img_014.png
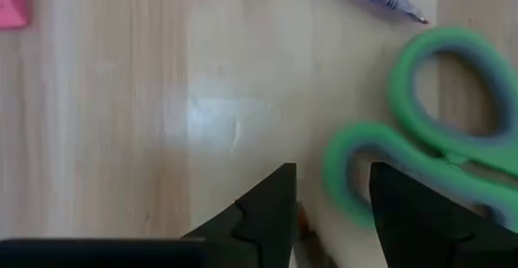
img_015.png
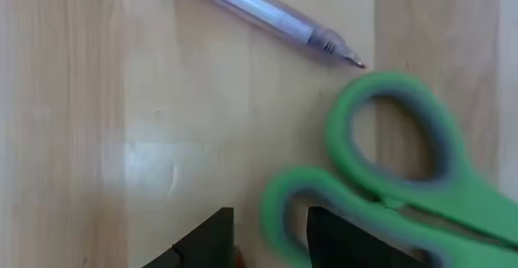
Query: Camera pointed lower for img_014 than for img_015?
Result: yes
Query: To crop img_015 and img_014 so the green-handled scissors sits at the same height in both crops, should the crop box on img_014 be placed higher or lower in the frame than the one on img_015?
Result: higher
